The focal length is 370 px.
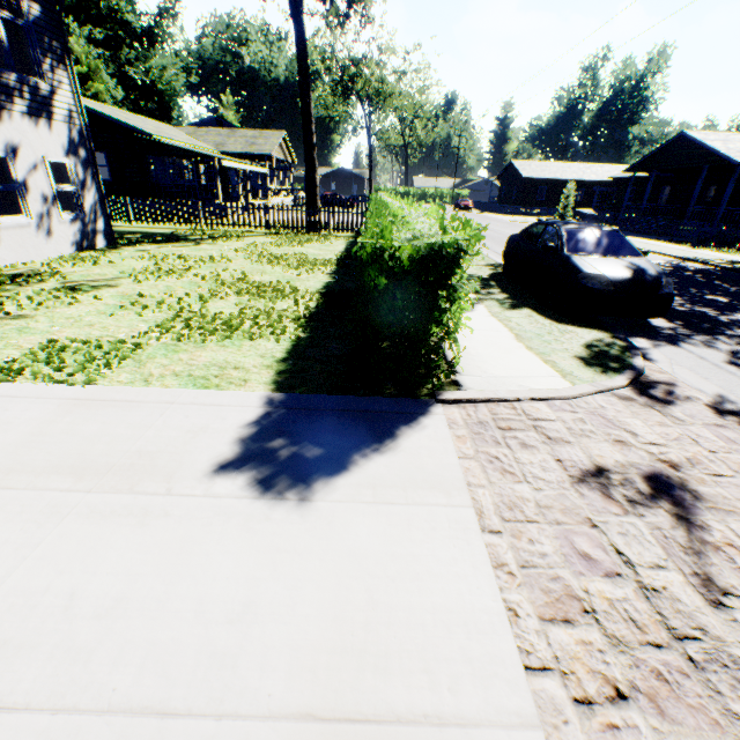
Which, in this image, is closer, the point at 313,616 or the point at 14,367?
the point at 313,616

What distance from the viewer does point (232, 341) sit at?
5.48 meters

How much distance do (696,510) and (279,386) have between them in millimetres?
3891

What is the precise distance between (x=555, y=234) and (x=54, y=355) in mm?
9177

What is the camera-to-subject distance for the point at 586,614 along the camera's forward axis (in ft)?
6.73

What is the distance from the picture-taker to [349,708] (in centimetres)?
164

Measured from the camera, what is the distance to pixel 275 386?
4.29 metres

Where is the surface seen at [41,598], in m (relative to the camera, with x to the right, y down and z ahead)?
(-1.79, 1.24, 2.02)

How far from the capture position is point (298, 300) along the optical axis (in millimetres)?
7469

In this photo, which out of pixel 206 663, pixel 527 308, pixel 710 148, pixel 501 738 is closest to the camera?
pixel 501 738

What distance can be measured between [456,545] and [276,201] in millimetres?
38084

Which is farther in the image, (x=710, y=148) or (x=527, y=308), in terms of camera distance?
(x=710, y=148)

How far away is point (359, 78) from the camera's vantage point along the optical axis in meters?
50.1

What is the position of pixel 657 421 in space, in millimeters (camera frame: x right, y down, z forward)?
(2986, 535, 3846)

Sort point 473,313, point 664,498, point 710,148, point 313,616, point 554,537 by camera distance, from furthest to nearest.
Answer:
point 710,148
point 473,313
point 664,498
point 554,537
point 313,616

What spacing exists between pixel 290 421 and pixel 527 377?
9.54 ft

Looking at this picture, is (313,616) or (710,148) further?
(710,148)

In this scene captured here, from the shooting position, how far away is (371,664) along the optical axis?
1800 millimetres

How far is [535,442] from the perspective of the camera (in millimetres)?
3465

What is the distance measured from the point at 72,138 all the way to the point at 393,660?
1545cm

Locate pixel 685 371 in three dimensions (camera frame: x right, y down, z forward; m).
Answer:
(4.35, 0.02, 5.11)

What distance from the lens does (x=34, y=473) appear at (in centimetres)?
286

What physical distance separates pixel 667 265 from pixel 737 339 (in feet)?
32.1
